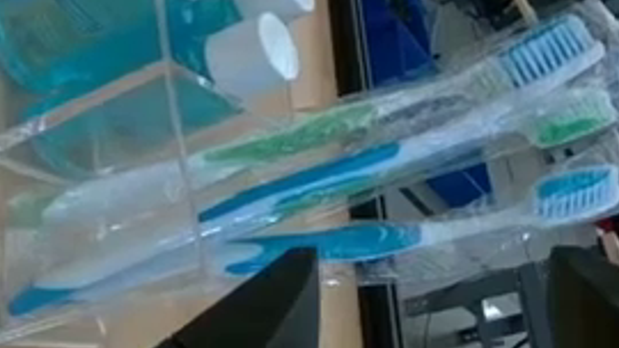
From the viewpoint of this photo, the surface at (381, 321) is 436 millimeters away.
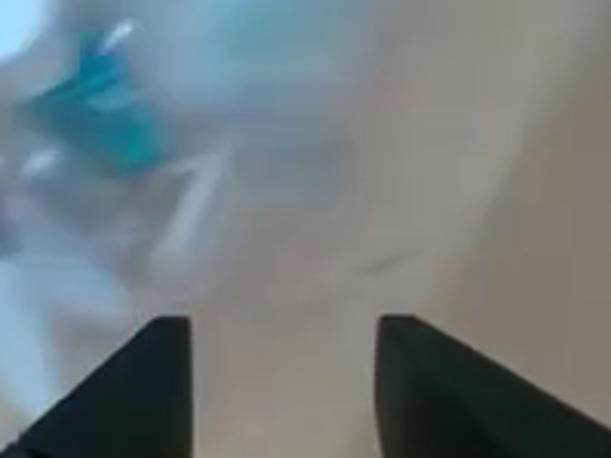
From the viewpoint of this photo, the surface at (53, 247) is 252 millimeters away.
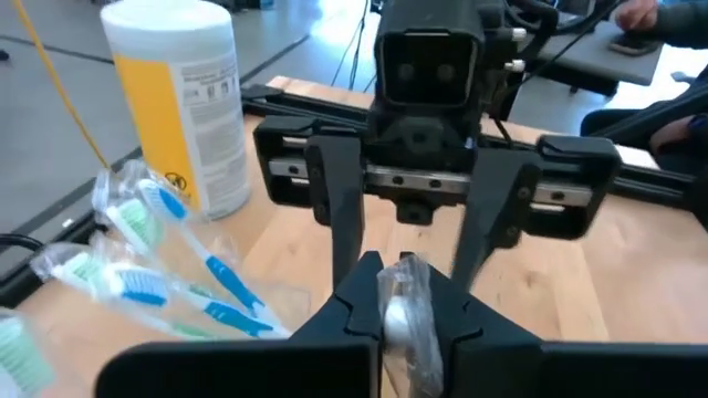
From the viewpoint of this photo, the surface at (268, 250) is 391 millimeters away.
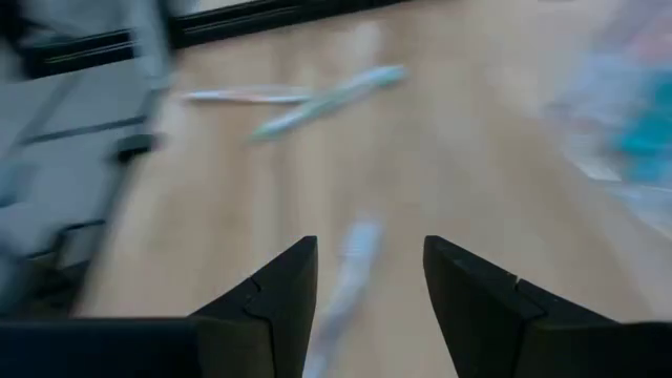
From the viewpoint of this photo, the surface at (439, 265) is 92 millimeters away.
